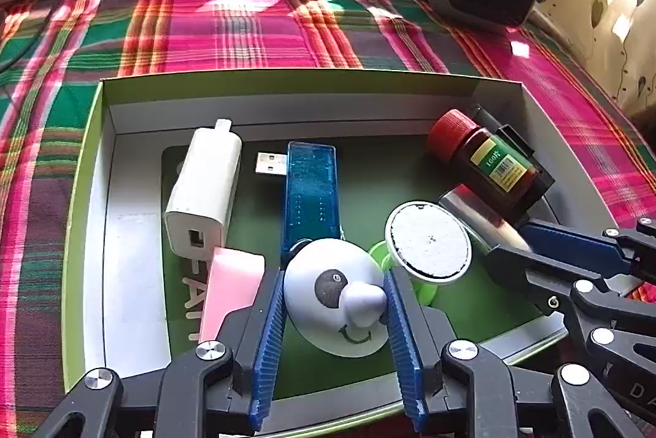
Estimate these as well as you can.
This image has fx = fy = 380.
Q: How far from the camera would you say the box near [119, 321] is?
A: Roughly 0.116 m from the viewpoint.
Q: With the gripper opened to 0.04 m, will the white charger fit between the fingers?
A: Yes.
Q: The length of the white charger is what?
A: It measures roughly 0.052 m.
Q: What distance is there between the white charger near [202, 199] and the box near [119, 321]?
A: Best guess: 0.057 m.
